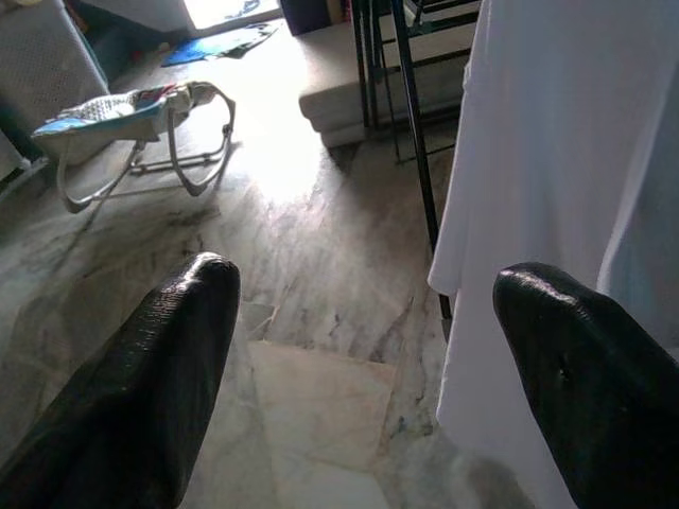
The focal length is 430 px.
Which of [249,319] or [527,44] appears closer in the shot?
[527,44]

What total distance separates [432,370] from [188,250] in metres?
0.74

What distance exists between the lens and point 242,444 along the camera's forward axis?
79.6cm

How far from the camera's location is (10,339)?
108.5 centimetres

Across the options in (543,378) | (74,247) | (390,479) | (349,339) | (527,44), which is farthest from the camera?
(74,247)

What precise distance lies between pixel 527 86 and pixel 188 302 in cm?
29.4

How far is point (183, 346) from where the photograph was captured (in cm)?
6.8

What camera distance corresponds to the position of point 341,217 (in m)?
1.15

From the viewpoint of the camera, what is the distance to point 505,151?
32.8 centimetres

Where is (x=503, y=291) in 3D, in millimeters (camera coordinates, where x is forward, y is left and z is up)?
(97, -36, -8)

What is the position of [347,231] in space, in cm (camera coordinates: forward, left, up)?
(111.0, -0.8, 5.8)

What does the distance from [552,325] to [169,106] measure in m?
1.36

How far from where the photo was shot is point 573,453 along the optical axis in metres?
0.07

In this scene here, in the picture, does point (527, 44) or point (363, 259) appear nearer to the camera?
point (527, 44)

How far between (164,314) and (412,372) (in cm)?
79.6

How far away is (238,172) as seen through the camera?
4.648 feet

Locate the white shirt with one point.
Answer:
[573, 159]

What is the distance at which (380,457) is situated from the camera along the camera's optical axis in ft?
2.41
